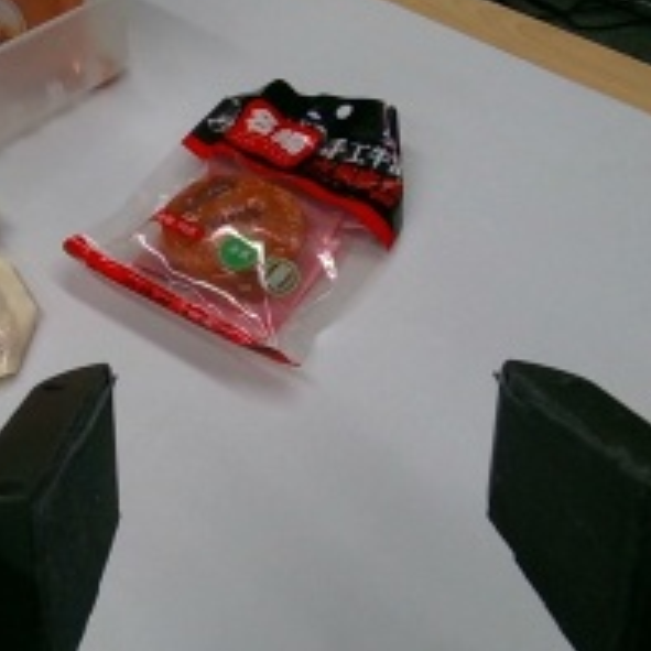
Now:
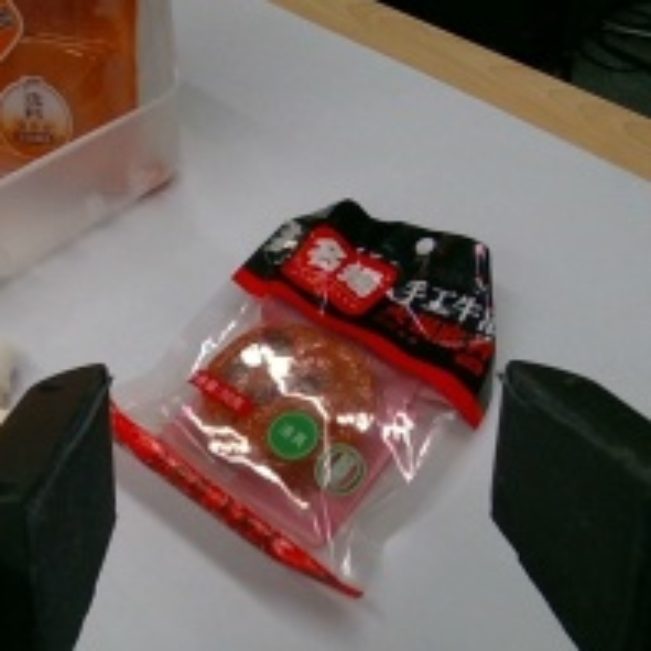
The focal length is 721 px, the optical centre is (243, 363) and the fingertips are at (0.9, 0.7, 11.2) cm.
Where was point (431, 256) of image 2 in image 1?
[349, 119]
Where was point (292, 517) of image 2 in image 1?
[242, 318]
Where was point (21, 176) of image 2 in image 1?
out of view
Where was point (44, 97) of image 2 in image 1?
out of view
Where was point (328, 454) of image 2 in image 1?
[268, 265]
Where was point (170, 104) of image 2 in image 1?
[113, 3]
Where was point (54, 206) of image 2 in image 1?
[19, 92]
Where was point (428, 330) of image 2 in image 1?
[348, 176]
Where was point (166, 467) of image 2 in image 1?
[136, 284]
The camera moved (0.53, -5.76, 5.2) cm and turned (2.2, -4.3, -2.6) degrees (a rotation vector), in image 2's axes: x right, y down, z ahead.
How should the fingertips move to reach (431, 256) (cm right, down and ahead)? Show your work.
In image 1: (349, 119)
Lens distortion: small
With the camera's turn undone = (349, 119) rotated by (-2.2, 4.3, 2.6) degrees = (414, 152)
Disparity in y = 152 − 256 = -104 px
Pixels from centre = 152 − 363 = -211 px
Depth = (focal length × move down − pixels from centre × move ahead) ÷ disparity = (721 × (-5.76) − (-211) × 5.2) ÷ (-104) = (-4152.96 − (-1097.2)) ÷ (-104) = -3055.76 ÷ (-104) = 29.4 cm
Right of the camera = (x − centre x) × depth ÷ focal length = (431 − 243) × 29.4 ÷ 721 = 7.7 cm
Down from the camera = (y − centre y) × depth ÷ focal length = (256 − 363) × 29.4 ÷ 721 = -4.4 cm
Offset = (right, down, depth) − fingertips = (7.7, -4.4, 29.4) − (0.9, 0.7, 11.2) = (6.8, -5.1, 18.2) cm
If I closed now, would that point be between the fingertips? no
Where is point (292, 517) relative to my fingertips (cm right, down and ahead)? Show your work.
In image 1: (242, 318)
Lens distortion: small
With the camera's turn undone = (242, 318) rotated by (-2.2, 4.3, 2.6) degrees = (298, 347)
Disparity in y = 347 − 517 = -170 px
Pixels from centre = 347 − 363 = -16 px
Depth = (focal length × move down − pixels from centre × move ahead) ÷ disparity = (721 × (-5.76) − (-16) × 5.2) ÷ (-170) = (-4152.96 − (-83.2)) ÷ (-170) = -4069.76 ÷ (-170) = 23.9 cm
Right of the camera = (x − centre x) × depth ÷ focal length = (292 − 243) × 23.9 ÷ 721 = 1.6 cm
Down from the camera = (y − centre y) × depth ÷ focal length = (517 − 363) × 23.9 ÷ 721 = 5.1 cm
Offset = (right, down, depth) − fingertips = (1.6, 5.1, 23.9) − (0.9, 0.7, 11.2) = (0.7, 4.4, 12.7) cm
If I closed now, would that point be between the fingertips? no
